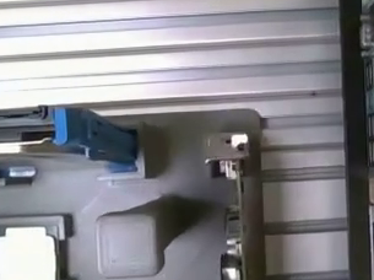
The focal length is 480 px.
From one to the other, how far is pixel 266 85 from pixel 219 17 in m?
0.062

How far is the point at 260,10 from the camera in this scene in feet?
1.203

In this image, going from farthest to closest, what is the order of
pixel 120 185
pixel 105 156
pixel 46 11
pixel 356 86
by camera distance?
pixel 46 11 → pixel 120 185 → pixel 356 86 → pixel 105 156

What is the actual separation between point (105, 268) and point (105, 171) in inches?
5.11

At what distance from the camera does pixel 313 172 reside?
35.4 centimetres

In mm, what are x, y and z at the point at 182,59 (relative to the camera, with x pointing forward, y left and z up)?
(372, 3, 60)

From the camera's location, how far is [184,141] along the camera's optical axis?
0.361 metres

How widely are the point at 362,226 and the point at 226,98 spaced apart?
0.450 ft

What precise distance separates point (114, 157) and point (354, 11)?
7.74 inches

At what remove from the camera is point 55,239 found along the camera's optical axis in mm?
355

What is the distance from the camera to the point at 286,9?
0.364 m

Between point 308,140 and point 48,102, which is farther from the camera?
point 48,102

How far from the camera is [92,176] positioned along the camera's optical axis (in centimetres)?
36.7

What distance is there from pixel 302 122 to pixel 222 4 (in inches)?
4.20

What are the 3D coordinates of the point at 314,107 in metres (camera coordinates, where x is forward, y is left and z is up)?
(0.358, -0.096, 0.024)

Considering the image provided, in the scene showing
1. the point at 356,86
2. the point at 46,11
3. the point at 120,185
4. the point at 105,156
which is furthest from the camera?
the point at 46,11

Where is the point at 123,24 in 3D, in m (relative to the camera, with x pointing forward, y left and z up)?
(0.380, 0.047, 0.087)

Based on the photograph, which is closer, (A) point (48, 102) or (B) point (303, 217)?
(B) point (303, 217)

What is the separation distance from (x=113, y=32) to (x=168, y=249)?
168 millimetres

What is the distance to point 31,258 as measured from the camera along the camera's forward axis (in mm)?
353

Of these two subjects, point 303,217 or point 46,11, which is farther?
point 46,11

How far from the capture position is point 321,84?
0.358m

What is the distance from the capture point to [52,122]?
21.7 centimetres
